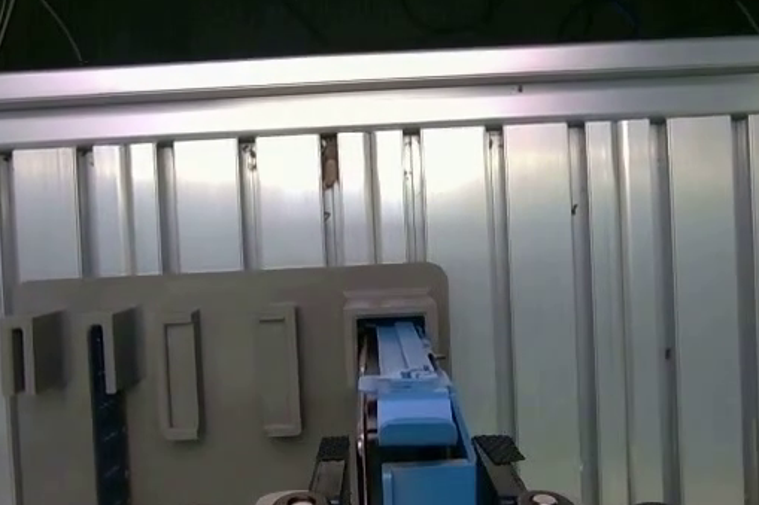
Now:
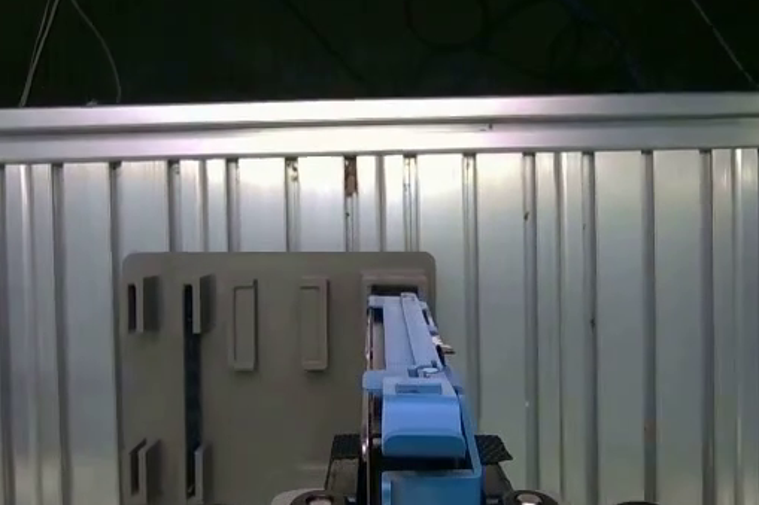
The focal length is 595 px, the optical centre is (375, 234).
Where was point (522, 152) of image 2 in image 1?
[567, 123]
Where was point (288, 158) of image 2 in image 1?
[243, 139]
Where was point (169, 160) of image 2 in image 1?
[78, 146]
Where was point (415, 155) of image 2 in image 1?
[418, 130]
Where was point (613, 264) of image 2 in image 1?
[696, 274]
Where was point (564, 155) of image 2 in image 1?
[625, 125]
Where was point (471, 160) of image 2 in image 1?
[496, 135]
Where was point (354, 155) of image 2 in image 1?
[334, 132]
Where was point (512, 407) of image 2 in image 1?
[562, 476]
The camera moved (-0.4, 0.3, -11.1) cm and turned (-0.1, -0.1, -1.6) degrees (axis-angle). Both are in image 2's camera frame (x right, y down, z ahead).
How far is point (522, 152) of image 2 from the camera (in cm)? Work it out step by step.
Same point in image 1: (567, 123)
Lens distortion: small
Corrected for the turn = (567, 123) rotated by (0.1, 0.1, 1.6) degrees = (571, 127)
Shift in x = 571 - 522 = 49 px
Pixels from centre = 571 - 375 = 196 px
Depth = (focal length · move right - pixels from centre · move ahead) / shift = (595 · (-0.4) - 196 · (-11.1)) / 49 = (-238 - (-2175.6)) / 49 = 1937.6 / 49 = 39.5 cm
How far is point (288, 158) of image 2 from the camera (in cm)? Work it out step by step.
Same point in image 1: (243, 139)
Lens distortion: small
Corrected for the turn = (243, 139) rotated by (0.1, 0.1, 1.6) degrees = (247, 134)
Shift in x = 247 - 288 = -41 px
Pixels from centre = 247 - 375 = -128 px
Depth = (focal length · move right - pixels from centre · move ahead) / shift = (595 · (-0.4) - (-128) · (-11.1)) / (-41) = (-238 - 1420.8) / (-41) = -1658.8 / (-41) = 40.5 cm
